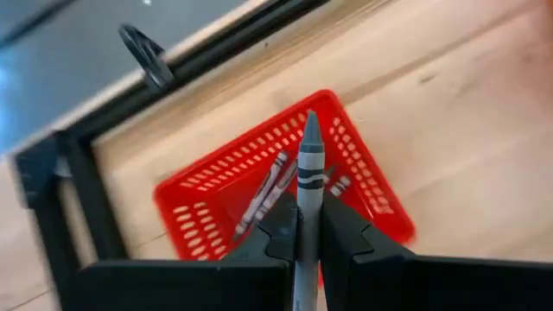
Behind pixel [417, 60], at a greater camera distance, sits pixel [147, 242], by 3.7 centimetres.
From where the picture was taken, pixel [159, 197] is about 20.7 centimetres away.
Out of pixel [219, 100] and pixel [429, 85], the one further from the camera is pixel [219, 100].
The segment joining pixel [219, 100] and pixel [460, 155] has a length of 21.2 centimetres.
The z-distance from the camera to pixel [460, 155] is 21.7 centimetres.
